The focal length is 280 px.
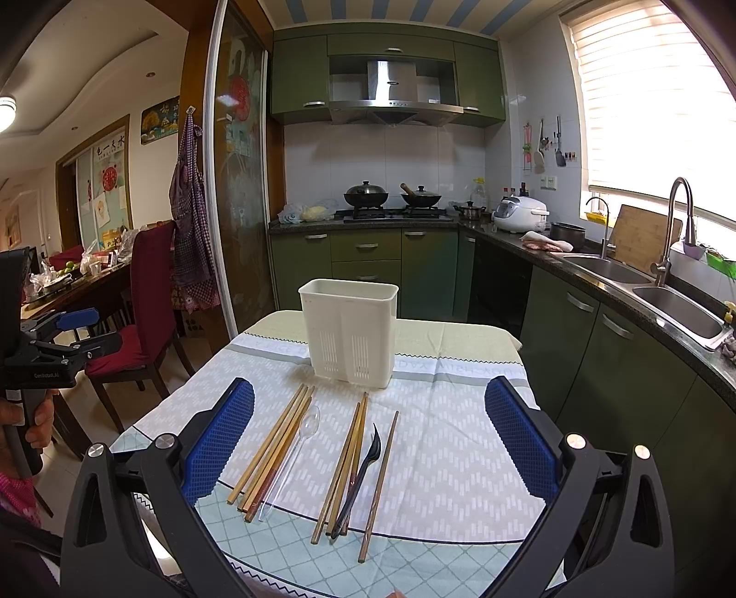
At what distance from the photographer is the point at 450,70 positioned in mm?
1551

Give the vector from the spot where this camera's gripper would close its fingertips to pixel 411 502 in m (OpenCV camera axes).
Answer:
(0.050, 0.181, 0.125)

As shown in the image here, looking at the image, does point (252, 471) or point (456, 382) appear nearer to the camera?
point (252, 471)

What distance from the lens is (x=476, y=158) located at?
212.5 cm

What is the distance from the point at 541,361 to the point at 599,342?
0.347 meters

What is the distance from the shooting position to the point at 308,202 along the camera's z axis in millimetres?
2208

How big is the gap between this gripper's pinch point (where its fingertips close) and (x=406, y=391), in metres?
0.328

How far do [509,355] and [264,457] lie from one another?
1.544 ft

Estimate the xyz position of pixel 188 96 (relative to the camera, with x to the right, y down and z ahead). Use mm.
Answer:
(-924, -1082, 950)

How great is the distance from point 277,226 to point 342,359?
63.70 inches

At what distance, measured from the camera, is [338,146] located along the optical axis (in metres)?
2.052

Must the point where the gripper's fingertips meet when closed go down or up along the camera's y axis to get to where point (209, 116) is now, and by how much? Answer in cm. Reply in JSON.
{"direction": "up", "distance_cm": 81.0}

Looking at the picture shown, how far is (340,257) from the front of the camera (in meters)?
1.875

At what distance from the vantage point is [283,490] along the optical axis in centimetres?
26.9

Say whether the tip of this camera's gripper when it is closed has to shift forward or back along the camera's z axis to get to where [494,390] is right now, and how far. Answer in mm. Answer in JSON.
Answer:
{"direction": "back", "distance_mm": 29}

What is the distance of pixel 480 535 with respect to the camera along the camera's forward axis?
0.202m

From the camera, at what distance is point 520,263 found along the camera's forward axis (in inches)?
43.01

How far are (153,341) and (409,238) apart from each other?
5.289 feet

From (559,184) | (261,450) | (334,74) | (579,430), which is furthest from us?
(334,74)

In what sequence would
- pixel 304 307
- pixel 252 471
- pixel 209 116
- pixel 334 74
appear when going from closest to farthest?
pixel 252 471 < pixel 304 307 < pixel 209 116 < pixel 334 74

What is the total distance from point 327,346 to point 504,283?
1.109 metres

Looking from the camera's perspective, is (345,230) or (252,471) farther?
(345,230)

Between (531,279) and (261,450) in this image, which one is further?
(531,279)

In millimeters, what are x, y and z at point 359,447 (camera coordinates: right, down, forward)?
(-8, 184, 331)

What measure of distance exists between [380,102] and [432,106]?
359 mm

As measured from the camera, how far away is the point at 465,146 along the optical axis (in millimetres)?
2086

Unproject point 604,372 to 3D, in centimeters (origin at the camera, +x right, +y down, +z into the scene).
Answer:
(70.0, 20.1, 59.3)
